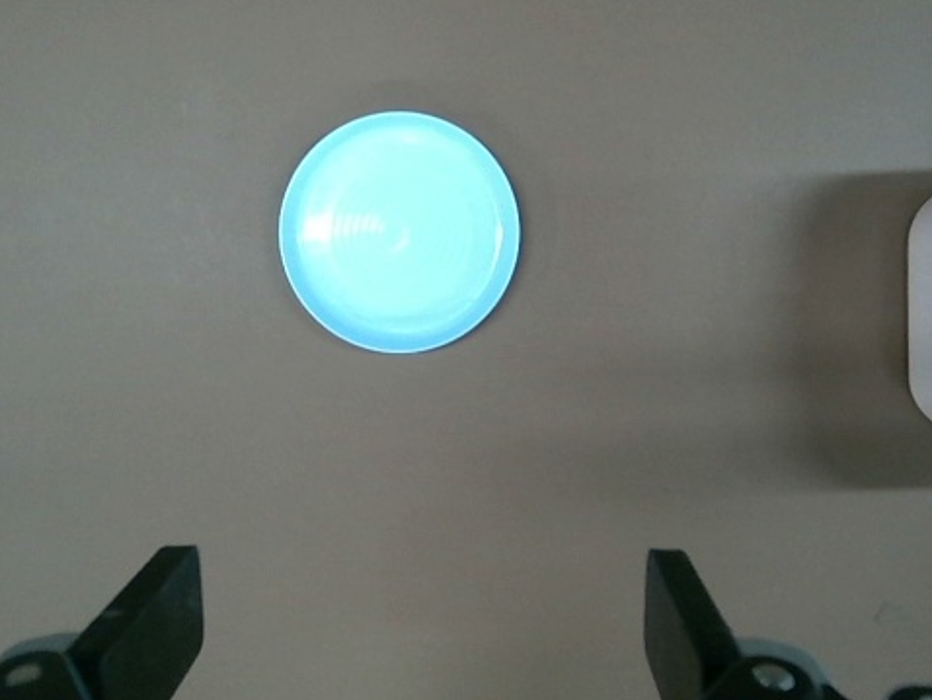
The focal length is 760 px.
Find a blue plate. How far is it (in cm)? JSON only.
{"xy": [398, 233], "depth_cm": 59.7}
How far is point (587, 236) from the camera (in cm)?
60.4
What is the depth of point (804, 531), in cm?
61.5
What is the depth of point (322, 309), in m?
0.59
